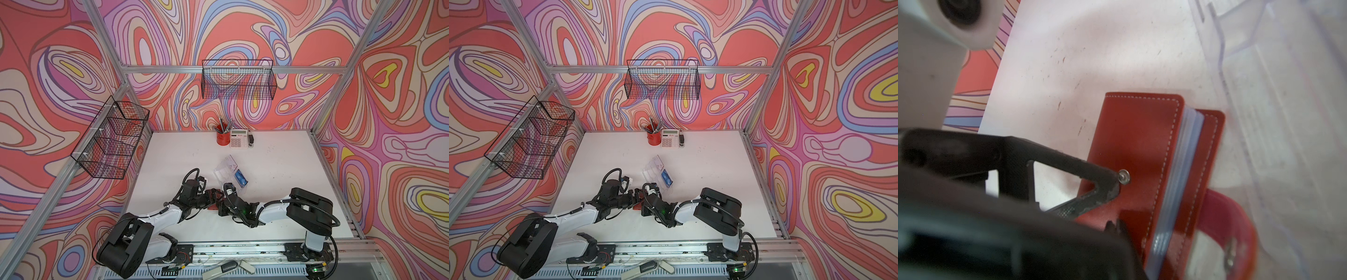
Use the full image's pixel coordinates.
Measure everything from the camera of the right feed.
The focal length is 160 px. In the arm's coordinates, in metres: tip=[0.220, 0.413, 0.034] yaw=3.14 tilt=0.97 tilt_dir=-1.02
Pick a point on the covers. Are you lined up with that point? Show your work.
Covers: at (1177, 169)
Where the gripper would land if it went straight down: (1130, 223)
Error right in the image ≈ 0.040 m
Error up in the image ≈ 0.031 m
Image right, in the arm's axes = (cos(yaw), sin(yaw)) = (cos(3.14), sin(3.14)) = (-1.000, 0.002)
Image up, in the arm's axes = (-sin(yaw), cos(yaw)) = (-0.002, -1.000)
Move = error right × image right + error up × image up = 0.040 × (-1.000, 0.002) + 0.031 × (-0.002, -1.000) = (-0.040, -0.031) m
Target = tip + move = (0.220, 0.413) + (-0.040, -0.031) = (0.180, 0.382) m
Length of the move = √((-0.040)² + (-0.031)²) = 0.051 m
Lined up (within 0.02 m)? 0.051 ≥ 0.02, so no
